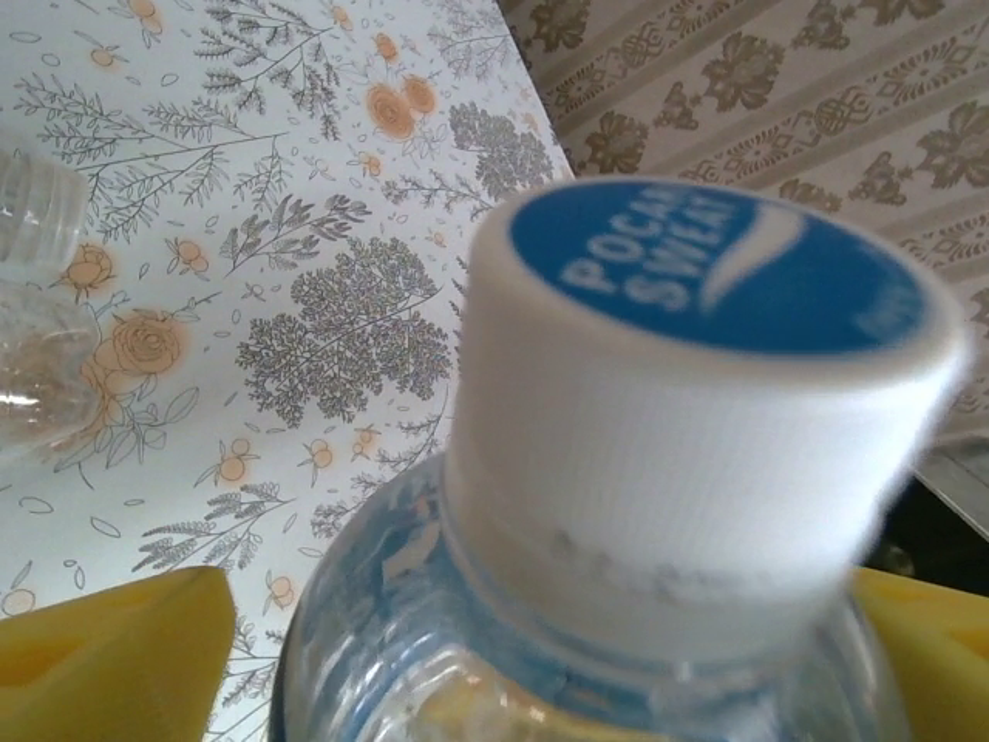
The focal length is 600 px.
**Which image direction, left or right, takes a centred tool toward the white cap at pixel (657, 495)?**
right

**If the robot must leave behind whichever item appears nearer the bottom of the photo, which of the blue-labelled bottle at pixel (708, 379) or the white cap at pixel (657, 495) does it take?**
the blue-labelled bottle

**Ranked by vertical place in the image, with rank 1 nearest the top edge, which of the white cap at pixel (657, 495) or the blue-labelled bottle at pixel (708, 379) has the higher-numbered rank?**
the white cap

